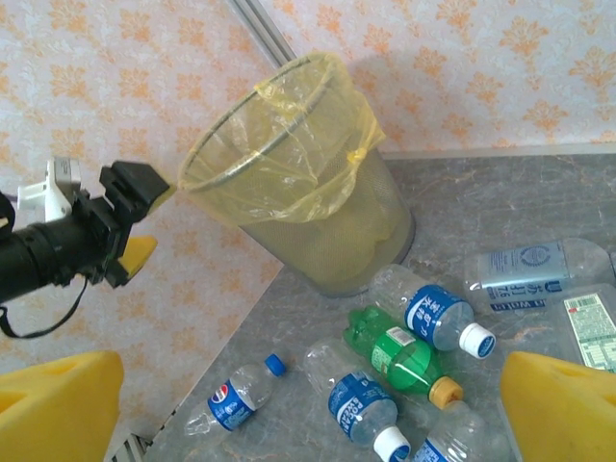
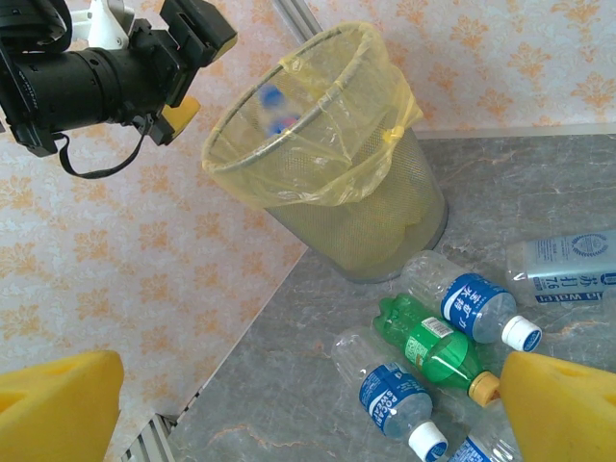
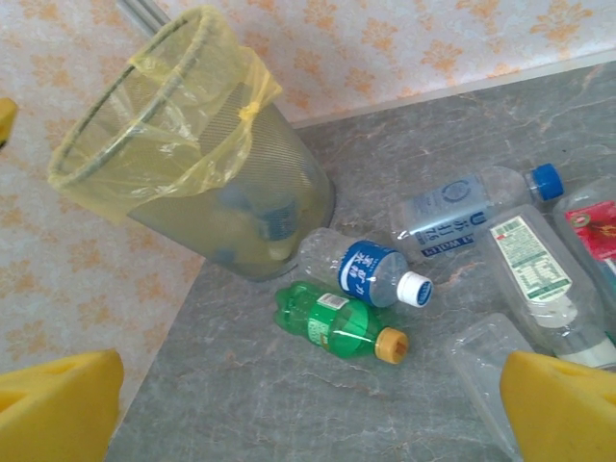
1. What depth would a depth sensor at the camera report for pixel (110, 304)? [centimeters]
62.9 cm.
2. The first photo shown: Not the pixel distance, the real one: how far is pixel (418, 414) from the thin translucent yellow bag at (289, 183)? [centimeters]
28.8 cm.
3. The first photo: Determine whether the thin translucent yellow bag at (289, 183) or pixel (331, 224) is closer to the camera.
The thin translucent yellow bag at (289, 183).
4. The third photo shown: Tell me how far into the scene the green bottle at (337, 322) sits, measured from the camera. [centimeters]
36.7 cm.
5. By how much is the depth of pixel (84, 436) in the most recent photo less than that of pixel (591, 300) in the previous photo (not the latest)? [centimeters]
28.2 cm.
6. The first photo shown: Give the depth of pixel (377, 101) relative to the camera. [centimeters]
72.6 cm.
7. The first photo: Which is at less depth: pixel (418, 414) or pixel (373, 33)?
Pixel (418, 414).
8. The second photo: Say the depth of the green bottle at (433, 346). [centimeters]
37.9 cm.
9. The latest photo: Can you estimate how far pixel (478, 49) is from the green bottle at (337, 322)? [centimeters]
41.3 cm.
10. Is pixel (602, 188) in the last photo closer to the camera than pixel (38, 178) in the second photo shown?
Yes.
